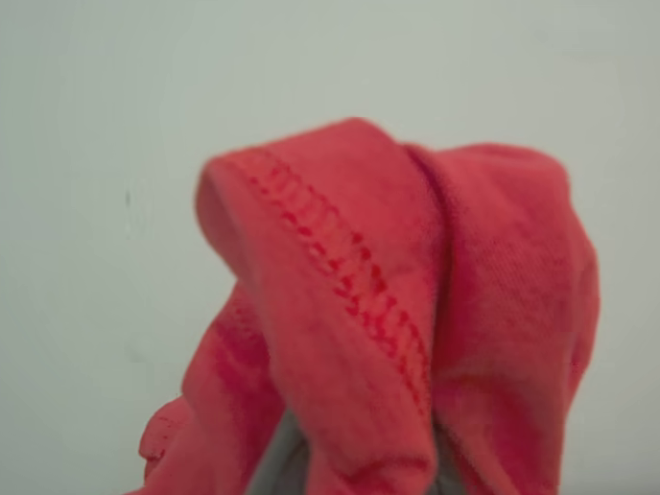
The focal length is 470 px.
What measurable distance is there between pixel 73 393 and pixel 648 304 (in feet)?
2.20

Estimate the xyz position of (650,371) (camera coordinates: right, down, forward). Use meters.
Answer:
(0.427, 0.162, 0.572)

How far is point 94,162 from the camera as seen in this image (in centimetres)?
45.2

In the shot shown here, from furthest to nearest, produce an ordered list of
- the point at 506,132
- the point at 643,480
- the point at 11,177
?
the point at 643,480
the point at 506,132
the point at 11,177

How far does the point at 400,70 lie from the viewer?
47.3 centimetres

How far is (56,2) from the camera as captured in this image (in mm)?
429

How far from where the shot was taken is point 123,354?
0.48m

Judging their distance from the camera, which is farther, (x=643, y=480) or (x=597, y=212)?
(x=643, y=480)

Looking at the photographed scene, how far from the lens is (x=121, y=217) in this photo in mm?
462

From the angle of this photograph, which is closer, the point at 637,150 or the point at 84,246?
the point at 84,246

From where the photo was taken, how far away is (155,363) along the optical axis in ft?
1.60

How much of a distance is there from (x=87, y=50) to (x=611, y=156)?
526 millimetres

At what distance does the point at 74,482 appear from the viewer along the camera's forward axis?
499 millimetres

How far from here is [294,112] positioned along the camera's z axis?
0.47 meters

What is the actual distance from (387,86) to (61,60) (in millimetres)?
284

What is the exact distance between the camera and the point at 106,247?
1.523 feet

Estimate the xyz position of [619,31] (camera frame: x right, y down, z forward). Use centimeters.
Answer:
(30.0, -22.5, 49.1)

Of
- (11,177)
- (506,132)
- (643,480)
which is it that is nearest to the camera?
(11,177)

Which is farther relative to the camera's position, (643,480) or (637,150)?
(643,480)

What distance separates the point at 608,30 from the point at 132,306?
55.9 cm

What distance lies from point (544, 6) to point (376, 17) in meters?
0.17

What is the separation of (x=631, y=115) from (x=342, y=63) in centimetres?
32.0

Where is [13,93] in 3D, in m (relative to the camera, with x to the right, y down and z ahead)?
(-0.267, -0.129, 0.435)
